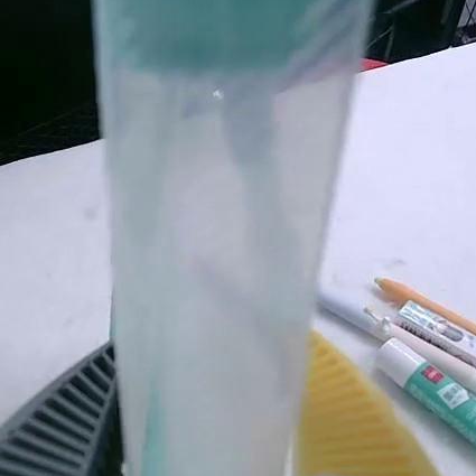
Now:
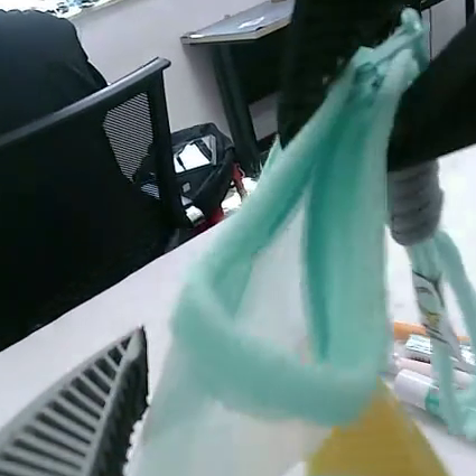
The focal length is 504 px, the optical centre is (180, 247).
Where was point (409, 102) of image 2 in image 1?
out of view
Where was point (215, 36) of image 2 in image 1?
out of view
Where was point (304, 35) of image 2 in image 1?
moved
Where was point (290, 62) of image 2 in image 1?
moved
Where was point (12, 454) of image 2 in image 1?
on the gripper
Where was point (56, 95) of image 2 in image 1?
out of view
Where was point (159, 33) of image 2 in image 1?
out of view
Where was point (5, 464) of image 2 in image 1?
on the gripper
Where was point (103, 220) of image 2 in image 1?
[85, 65]
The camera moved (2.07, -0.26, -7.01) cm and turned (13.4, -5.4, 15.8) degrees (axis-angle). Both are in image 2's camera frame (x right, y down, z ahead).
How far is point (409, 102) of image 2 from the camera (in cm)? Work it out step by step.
Match in image 1: out of view, so can't triangulate
Depth by eye ~ 12.2 cm
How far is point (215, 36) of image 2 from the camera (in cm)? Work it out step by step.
Match in image 1: out of view, so can't triangulate
Depth by eye ~ 189.5 cm
